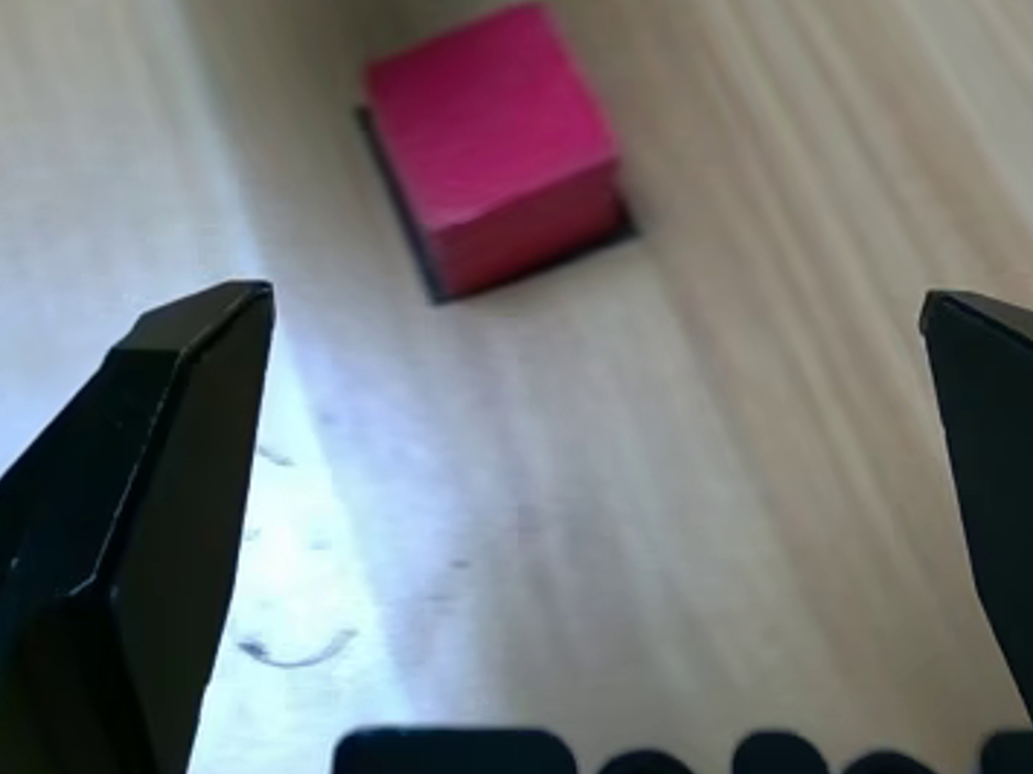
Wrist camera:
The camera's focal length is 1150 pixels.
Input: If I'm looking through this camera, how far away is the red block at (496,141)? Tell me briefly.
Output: Roughly 22.7 cm.
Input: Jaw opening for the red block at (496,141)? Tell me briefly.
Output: Something like 4.3 cm.
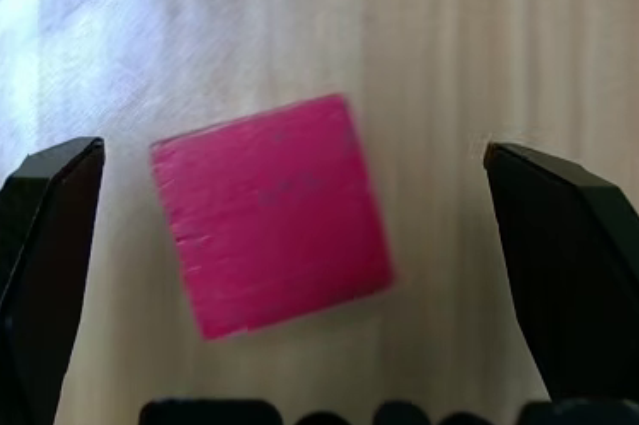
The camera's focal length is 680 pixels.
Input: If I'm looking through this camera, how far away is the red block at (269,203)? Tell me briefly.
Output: Roughly 16.4 cm.
